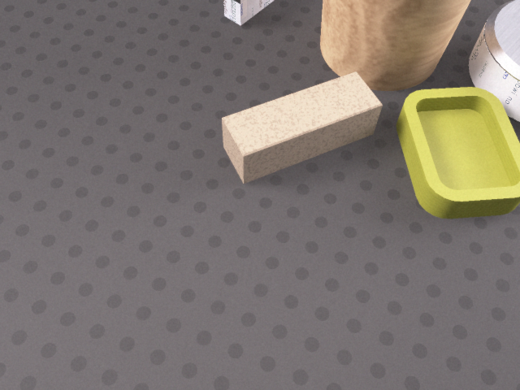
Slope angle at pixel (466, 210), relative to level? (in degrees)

90°

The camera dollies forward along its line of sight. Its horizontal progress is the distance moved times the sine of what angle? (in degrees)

32°

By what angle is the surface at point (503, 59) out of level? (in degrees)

46°

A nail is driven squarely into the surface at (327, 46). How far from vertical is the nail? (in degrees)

86°

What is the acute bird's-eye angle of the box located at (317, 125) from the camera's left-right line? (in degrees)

25°

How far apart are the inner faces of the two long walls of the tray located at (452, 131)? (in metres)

0.04 m

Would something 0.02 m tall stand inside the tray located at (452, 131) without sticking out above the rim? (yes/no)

No

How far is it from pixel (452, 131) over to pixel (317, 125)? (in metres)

0.08 m

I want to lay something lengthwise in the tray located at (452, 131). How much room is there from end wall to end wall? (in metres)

0.06 m

